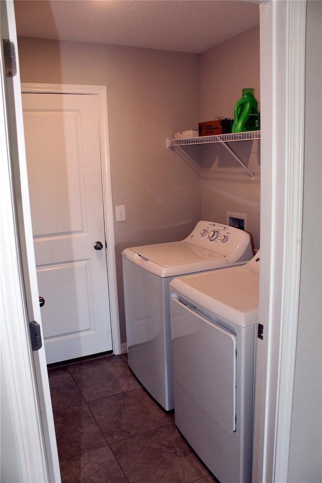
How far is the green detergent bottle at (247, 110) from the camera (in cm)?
251.8
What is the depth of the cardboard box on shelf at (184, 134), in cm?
306.1
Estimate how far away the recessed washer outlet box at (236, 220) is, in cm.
296.5
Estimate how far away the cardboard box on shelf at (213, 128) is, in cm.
272.0
